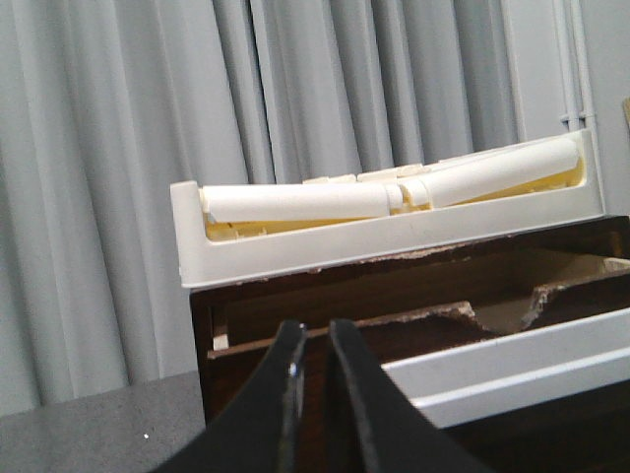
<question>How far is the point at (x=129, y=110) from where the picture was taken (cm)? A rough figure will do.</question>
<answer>Depth: 79 centimeters.</answer>
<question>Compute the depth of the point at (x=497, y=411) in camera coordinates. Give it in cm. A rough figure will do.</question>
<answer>22 centimeters.</answer>
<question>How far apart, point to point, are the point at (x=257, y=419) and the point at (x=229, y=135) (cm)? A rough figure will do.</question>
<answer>Looks like 81 centimeters.</answer>
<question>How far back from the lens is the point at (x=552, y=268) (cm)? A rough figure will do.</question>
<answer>The camera is 44 centimeters from the point at (x=552, y=268).</answer>
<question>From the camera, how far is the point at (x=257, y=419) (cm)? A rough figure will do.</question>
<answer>Estimated at 7 centimeters.</answer>
